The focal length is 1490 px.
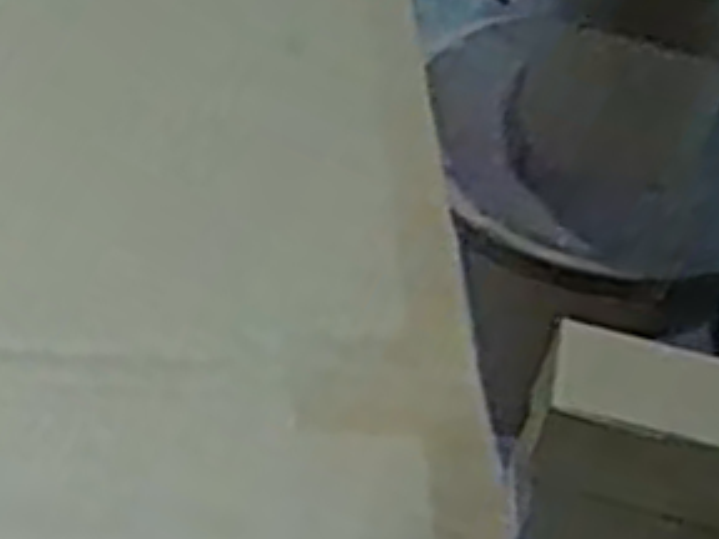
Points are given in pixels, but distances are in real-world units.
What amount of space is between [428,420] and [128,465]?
109 mm

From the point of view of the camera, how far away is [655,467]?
1198mm

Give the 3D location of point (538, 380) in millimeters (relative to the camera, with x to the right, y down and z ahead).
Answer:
(136, 86, 1218)

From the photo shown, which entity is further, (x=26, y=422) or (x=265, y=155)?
(x=265, y=155)

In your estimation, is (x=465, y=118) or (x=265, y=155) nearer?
(x=265, y=155)

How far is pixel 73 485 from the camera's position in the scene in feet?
1.642

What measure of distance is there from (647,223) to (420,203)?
734 millimetres

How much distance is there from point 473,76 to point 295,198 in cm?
82.8

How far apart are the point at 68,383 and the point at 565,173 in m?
0.829

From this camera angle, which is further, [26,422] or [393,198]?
[393,198]

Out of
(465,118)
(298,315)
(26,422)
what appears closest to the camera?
(26,422)

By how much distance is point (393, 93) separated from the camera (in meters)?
0.687

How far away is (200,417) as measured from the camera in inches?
20.79

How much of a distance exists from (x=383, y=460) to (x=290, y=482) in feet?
0.112

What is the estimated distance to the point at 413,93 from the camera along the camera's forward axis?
0.698 metres

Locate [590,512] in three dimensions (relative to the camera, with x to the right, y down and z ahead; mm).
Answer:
(175, 189, 1225)

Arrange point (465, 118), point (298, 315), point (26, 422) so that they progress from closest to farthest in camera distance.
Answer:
point (26, 422), point (298, 315), point (465, 118)

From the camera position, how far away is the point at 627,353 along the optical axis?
1.219m

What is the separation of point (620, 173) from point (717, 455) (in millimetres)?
256

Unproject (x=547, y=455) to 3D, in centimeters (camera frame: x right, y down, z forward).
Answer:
(14.1, 14.2, 119.7)

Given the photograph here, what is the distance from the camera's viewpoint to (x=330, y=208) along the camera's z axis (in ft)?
1.967

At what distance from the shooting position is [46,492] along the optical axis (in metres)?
0.496

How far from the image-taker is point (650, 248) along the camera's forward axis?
4.348 ft
